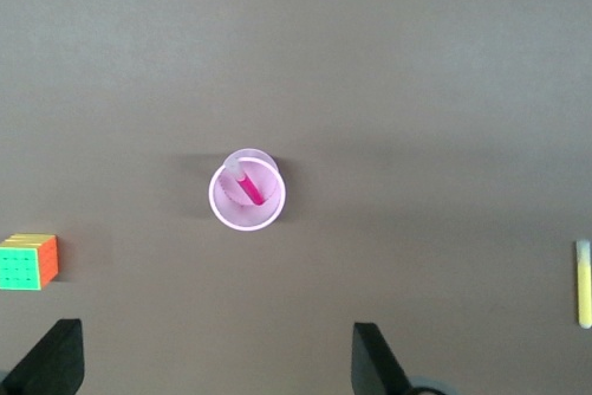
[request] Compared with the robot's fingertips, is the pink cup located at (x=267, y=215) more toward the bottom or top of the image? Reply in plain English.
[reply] The pink cup located at (x=267, y=215) is closer to the top edge than the robot's fingertips.
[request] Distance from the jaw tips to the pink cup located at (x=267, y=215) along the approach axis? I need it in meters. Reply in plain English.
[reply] In the gripper's forward direction, the gap from the tips to the pink cup located at (x=267, y=215) measures 0.397 meters.
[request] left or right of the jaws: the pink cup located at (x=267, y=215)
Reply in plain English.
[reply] In this image, the pink cup located at (x=267, y=215) sits on the gripper's right.
